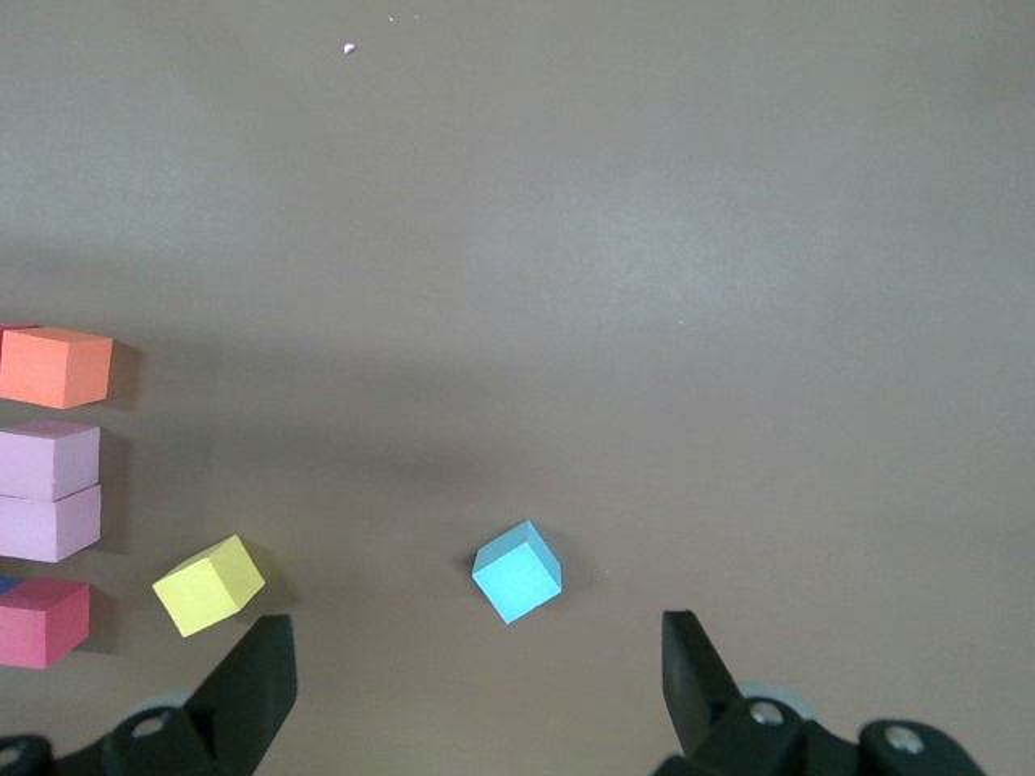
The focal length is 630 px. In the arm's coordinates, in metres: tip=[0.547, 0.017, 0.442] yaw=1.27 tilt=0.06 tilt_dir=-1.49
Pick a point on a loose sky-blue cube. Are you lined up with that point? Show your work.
Loose sky-blue cube: pixel (518, 571)
Going straight down, the gripper lands at: (529, 389)
Gap right in the image ~ -0.011 m
Gap up in the image ~ -0.159 m
Image right, in the arm's axes = (cos(yaw), sin(yaw)) = (cos(1.27), sin(1.27)) = (0.296, 0.955)
Image up, in the arm's axes = (-sin(yaw), cos(yaw)) = (-0.955, 0.296)
Move = gap right * image right + gap up * image up = -0.011 * (0.296, 0.955) + (-0.159) * (-0.955, 0.296) = (0.149, -0.058) m
Goal = tip + move = (0.547, 0.017) + (0.149, -0.058) = (0.696, -0.041) m
Length of the move = sqrt(0.149**2 + (-0.058)**2) = 0.160 m
Lined up (within 0.02 m)? 0.160 >= 0.02, so no
